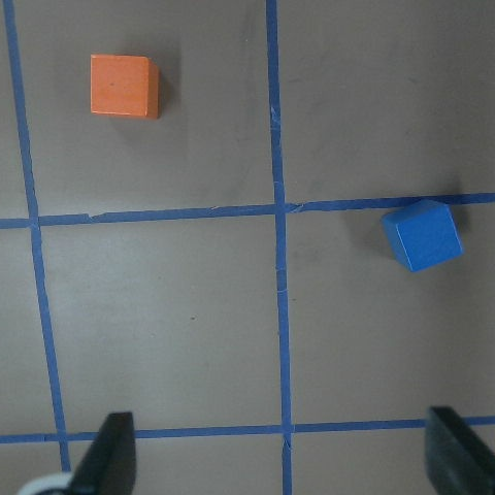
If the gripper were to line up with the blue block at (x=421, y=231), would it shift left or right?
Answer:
The answer is right.
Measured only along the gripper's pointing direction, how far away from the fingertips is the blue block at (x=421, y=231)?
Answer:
About 26.9 cm along the axis.
